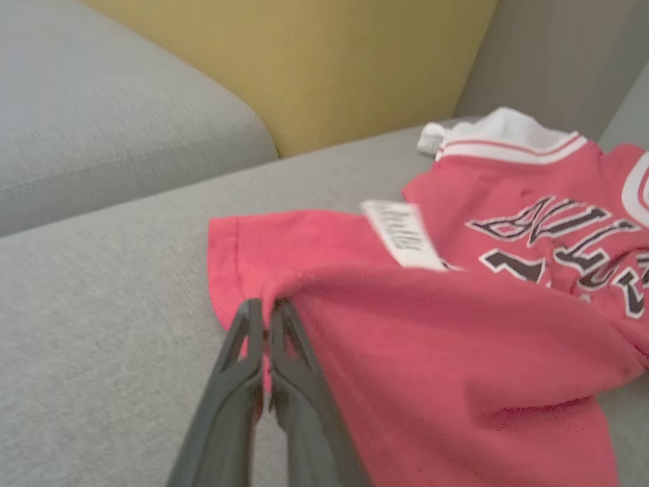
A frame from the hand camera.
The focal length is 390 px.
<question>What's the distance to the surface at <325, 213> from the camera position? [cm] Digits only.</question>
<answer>25.6</answer>
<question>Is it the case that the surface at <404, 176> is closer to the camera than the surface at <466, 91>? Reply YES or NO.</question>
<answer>YES</answer>
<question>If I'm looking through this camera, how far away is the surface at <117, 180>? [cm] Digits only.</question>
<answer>38.9</answer>
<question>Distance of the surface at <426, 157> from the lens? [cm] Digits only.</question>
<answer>40.0</answer>
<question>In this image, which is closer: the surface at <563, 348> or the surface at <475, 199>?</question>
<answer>surface at <563, 348></answer>
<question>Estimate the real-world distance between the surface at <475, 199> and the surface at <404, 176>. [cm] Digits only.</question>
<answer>6.5</answer>
